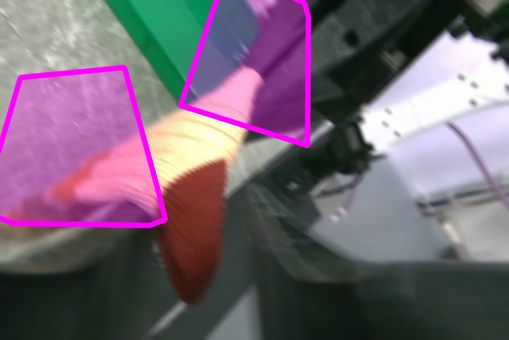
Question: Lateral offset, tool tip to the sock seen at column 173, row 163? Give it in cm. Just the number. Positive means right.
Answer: -0.9

